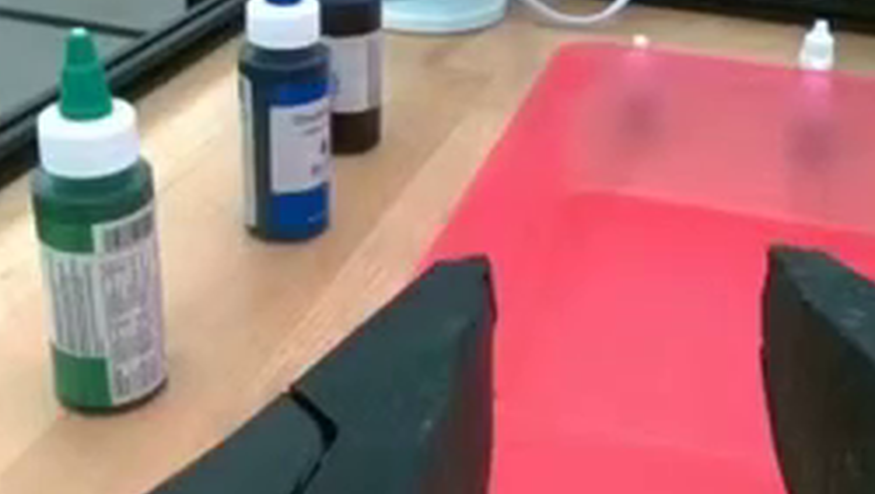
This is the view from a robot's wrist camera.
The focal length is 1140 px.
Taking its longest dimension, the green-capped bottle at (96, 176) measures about 0.12 m.
